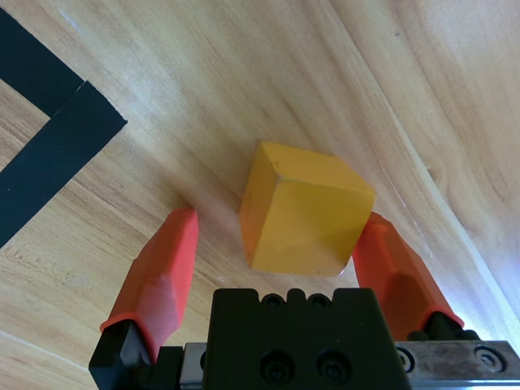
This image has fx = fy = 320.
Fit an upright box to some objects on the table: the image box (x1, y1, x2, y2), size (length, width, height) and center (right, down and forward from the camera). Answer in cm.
1. yellow cube: [240, 141, 375, 276], [3.9, 3.8, 4.2], [1.5, 0.3, 13.1] cm

